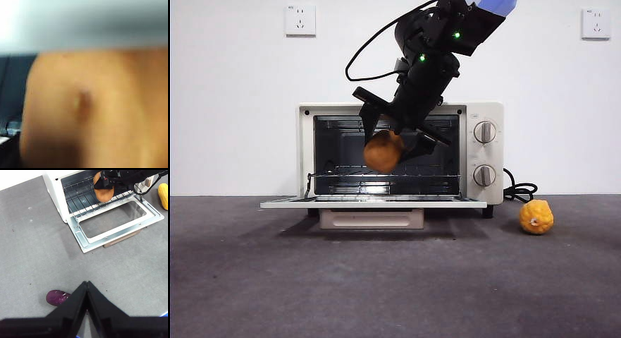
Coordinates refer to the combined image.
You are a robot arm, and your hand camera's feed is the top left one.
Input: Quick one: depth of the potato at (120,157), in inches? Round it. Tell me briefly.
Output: The z-distance from the camera to the potato at (120,157) is 4 inches.
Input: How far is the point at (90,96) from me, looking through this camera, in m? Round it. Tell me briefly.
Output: The point at (90,96) appears at a camera distance of 0.09 metres.
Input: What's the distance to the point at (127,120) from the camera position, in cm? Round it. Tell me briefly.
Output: The distance between the lens and the point at (127,120) is 9 centimetres.
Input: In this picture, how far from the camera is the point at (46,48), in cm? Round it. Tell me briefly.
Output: Relative to the camera, the point at (46,48) sits at a depth of 8 centimetres.
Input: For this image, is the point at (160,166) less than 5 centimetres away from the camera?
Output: nope
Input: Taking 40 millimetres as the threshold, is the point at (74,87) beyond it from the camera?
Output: yep
